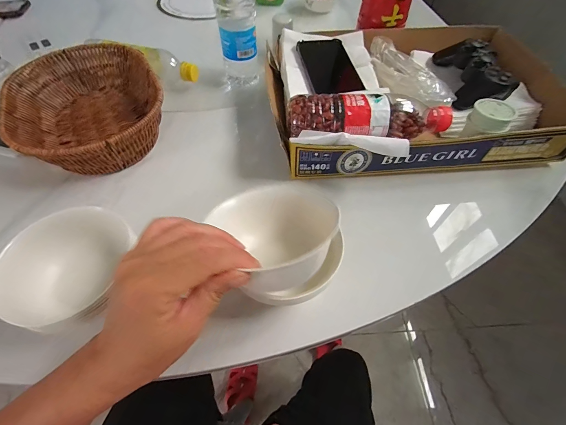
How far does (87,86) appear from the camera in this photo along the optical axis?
497 mm

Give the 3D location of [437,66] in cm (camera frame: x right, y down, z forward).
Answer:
(28.0, -26.6, 50.4)

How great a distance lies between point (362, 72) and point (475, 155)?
20.5cm

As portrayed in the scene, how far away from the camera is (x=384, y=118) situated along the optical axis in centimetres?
32.6

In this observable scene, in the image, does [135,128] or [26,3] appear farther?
[26,3]

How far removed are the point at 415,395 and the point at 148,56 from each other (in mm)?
1159

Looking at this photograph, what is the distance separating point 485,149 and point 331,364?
44.0cm

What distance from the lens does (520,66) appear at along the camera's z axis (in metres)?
0.44

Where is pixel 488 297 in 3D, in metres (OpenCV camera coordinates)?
(0.811, 0.337, 1.091)

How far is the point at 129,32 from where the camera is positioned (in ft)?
2.25

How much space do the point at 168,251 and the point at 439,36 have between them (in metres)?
0.60

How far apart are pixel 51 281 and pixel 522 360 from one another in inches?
49.94

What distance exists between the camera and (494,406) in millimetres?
871

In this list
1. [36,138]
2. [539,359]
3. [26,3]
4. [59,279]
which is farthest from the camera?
[539,359]

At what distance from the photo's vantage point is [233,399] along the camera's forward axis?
85.0 centimetres

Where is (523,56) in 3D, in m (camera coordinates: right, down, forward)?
(0.381, -0.247, 0.439)

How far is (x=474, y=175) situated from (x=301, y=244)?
1.013ft

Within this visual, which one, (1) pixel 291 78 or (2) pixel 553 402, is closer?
(1) pixel 291 78

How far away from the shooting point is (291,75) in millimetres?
415

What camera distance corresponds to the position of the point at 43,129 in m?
0.42

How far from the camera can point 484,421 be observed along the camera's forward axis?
2.779ft

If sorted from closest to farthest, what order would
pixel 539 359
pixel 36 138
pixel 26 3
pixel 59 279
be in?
pixel 59 279, pixel 36 138, pixel 26 3, pixel 539 359
